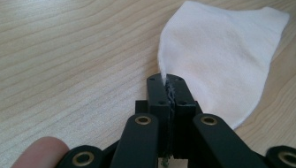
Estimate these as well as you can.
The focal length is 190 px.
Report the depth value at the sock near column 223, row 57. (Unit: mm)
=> 141mm.
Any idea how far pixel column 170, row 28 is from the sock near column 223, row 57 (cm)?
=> 4.4cm.
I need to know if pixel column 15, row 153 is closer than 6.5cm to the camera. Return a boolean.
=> False
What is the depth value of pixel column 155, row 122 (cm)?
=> 7.1cm.
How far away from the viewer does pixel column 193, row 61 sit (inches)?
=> 5.2in.
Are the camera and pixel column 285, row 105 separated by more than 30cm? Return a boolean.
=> False
